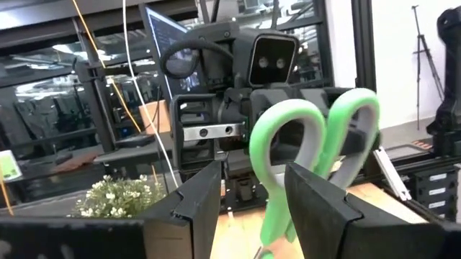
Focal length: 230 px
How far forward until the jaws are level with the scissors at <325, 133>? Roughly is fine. Approximately 2 cm.
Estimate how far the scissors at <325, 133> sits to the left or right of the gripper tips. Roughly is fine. 4 cm right, more or less.
